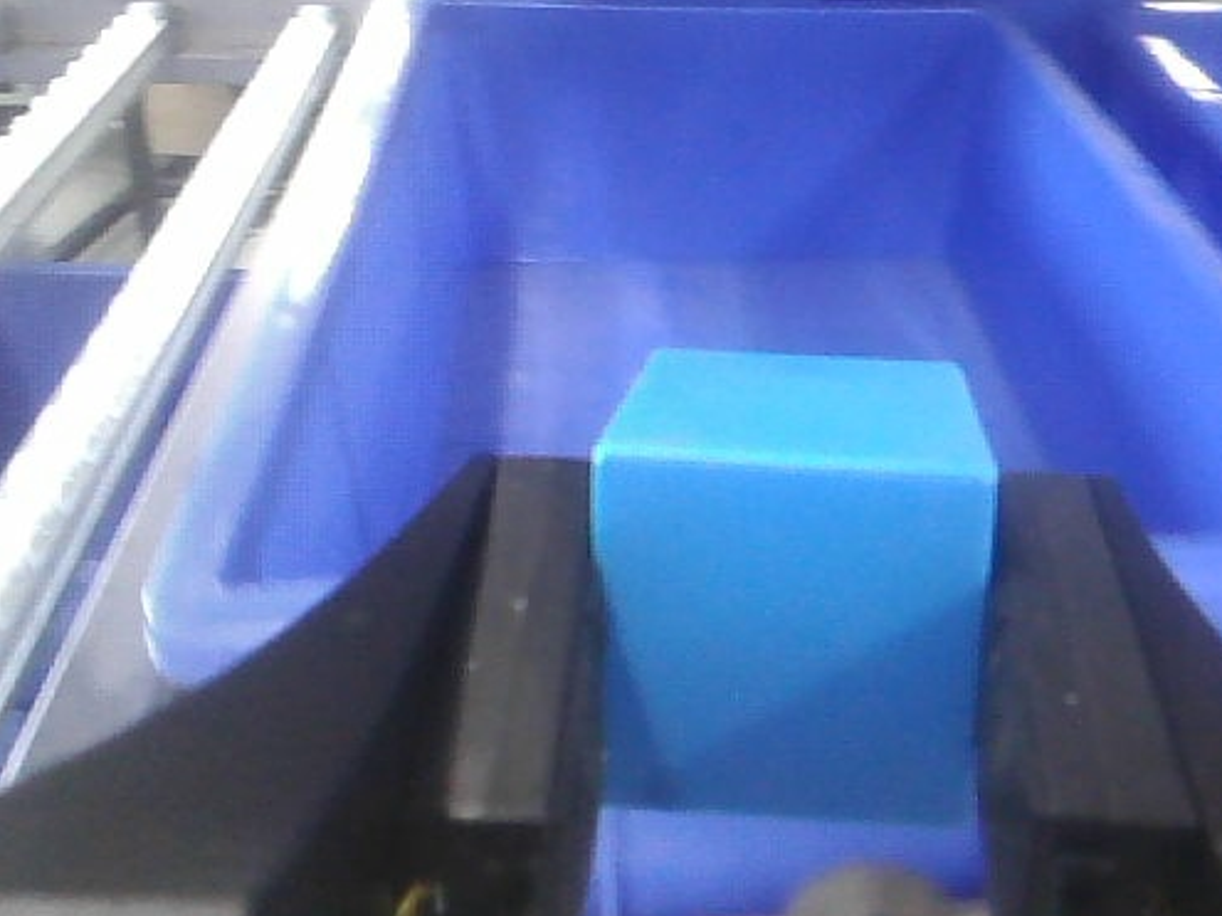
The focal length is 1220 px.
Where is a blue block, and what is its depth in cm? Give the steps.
Pixel: (793, 507)
Edges: (603, 574), (983, 596)
Size in the image = √((983 − 603)² + (596 − 574)²) = 381 px
Real size ≈ 3.2 cm
Distance from the camera = focal length × real size ÷ size in the image = 1220 × 3.2 ÷ 381 = 10.2 cm
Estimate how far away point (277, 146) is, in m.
0.951
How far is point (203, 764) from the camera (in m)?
0.067
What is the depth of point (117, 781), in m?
0.064
